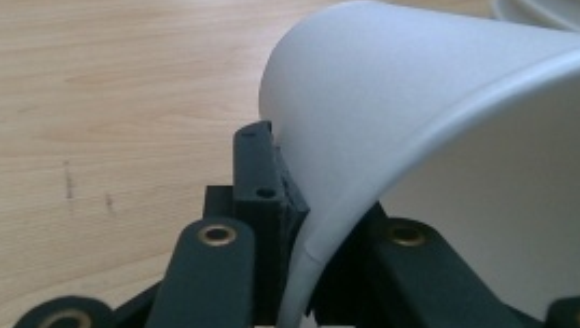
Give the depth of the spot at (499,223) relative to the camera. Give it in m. Approximately 0.158 metres.
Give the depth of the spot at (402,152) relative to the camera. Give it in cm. Its depth is about 7.0 centimetres.
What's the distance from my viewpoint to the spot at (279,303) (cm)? Roughly 8.2 centimetres from the viewpoint.
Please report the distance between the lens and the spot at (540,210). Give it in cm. It's about 14.7 centimetres away.
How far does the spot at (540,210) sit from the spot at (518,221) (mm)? About 8 millimetres apart.
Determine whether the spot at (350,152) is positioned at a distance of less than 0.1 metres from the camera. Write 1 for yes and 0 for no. 1
